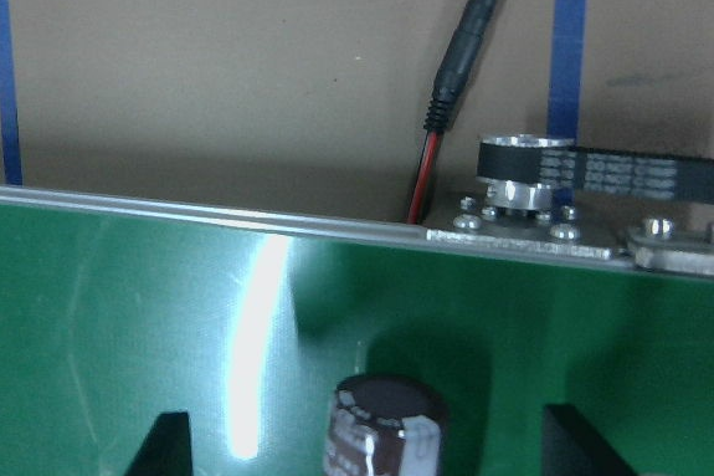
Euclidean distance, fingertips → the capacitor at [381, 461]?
1.8 cm
